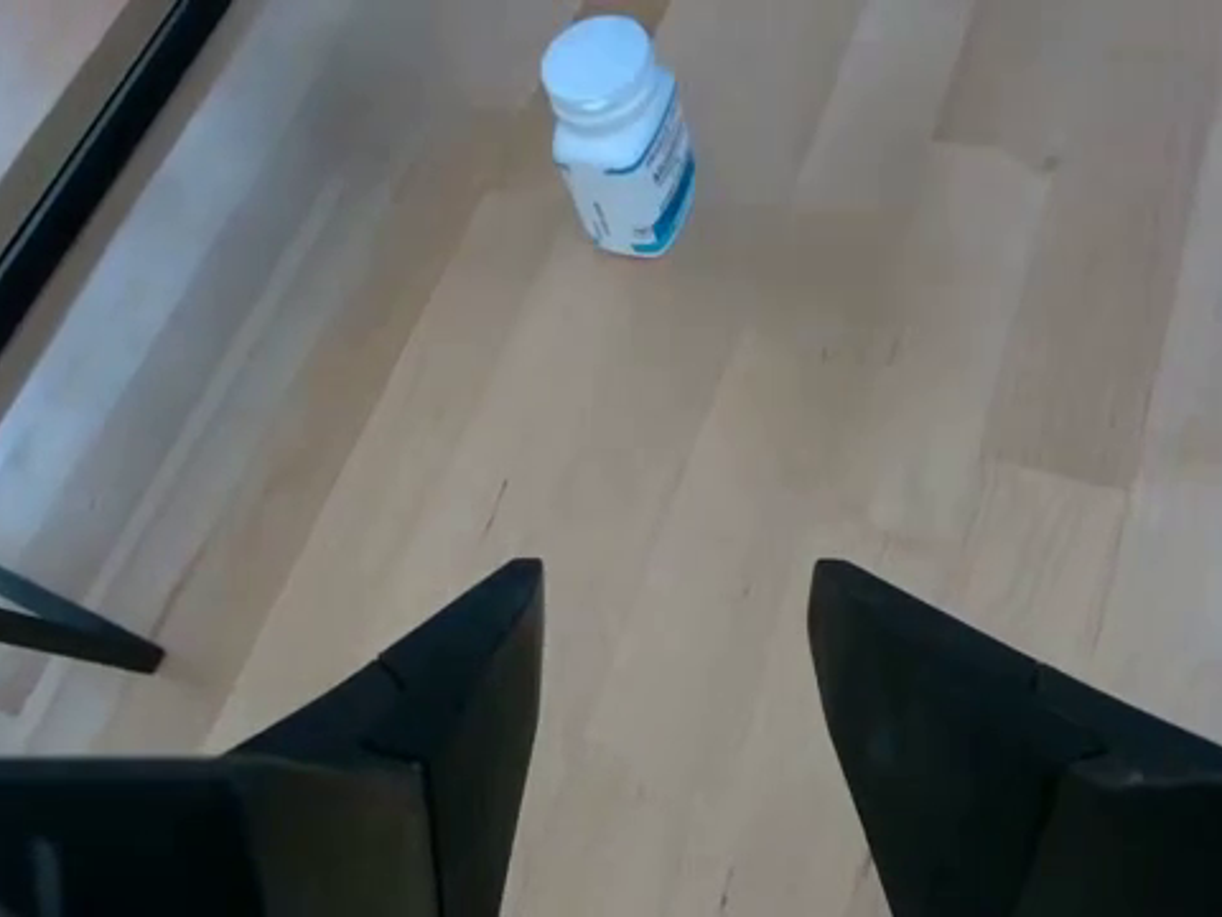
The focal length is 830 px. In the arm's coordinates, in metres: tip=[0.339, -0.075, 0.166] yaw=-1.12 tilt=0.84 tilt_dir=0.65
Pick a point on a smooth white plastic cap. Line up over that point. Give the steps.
Smooth white plastic cap: pixel (602, 54)
Going straight down, the gripper lands at: (755, 768)
Offset right in the image ≈ -0.027 m
Offset up in the image ≈ 0.224 m
Image right, in the arm's axes = (cos(yaw), sin(yaw)) = (cos(-1.12), sin(-1.12)) = (0.436, -0.900)
Image up, in the arm's axes = (-sin(yaw), cos(yaw)) = (0.900, 0.436)
Move = offset right × image right + offset up × image up = -0.027 × (0.436, -0.900) + 0.224 × (0.900, 0.436) = (0.190, 0.122) m
New position = tip + move = (0.339, -0.075) + (0.190, 0.122) = (0.529, 0.047) m
Length of the move = √(0.190² + 0.122²) = 0.226 m
Already lined up (within 0.02 m)? 0.226 ≥ 0.02, so no
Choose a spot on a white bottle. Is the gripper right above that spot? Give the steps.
White bottle: pixel (625, 154)
Going straight down, the gripper lands at: (755, 768)
Offset right in the image ≈ -0.027 m
Offset up in the image ≈ 0.217 m
Image right, in the arm's axes = (cos(yaw), sin(yaw)) = (cos(-1.12), sin(-1.12)) = (0.436, -0.900)
Image up, in the arm's axes = (-sin(yaw), cos(yaw)) = (0.900, 0.436)
Move = offset right × image right + offset up × image up = -0.027 × (0.436, -0.900) + 0.217 × (0.900, 0.436) = (0.184, 0.119) m
New position = tip + move = (0.339, -0.075) + (0.184, 0.119) = (0.523, 0.044) m
Length of the move = √(0.184² + 0.119²) = 0.219 m
Lined up (within 0.02 m)? 0.219 ≥ 0.02, so no
